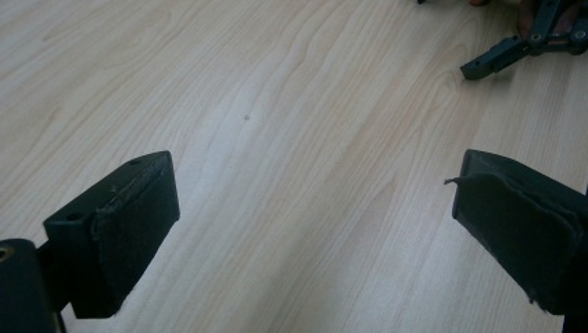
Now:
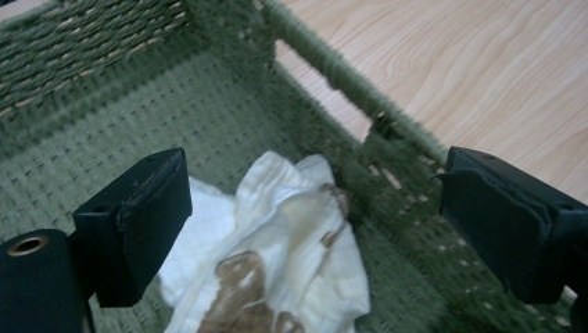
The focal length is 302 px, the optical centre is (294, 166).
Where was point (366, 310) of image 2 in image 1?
out of view
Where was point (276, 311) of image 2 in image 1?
out of view
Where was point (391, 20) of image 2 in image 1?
[130, 89]
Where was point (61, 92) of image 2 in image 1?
out of view
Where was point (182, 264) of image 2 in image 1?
out of view
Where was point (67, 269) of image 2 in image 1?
on the gripper
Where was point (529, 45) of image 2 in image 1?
[311, 79]
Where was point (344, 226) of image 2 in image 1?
out of view
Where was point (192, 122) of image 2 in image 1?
out of view
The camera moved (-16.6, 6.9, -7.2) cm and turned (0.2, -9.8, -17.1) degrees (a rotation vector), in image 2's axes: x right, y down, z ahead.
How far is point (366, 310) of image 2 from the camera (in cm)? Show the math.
In image 1: out of view, so can't triangulate
Estimated depth: about 18.2 cm
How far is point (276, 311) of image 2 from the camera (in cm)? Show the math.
In image 1: out of view, so can't triangulate
Estimated depth: about 16.0 cm
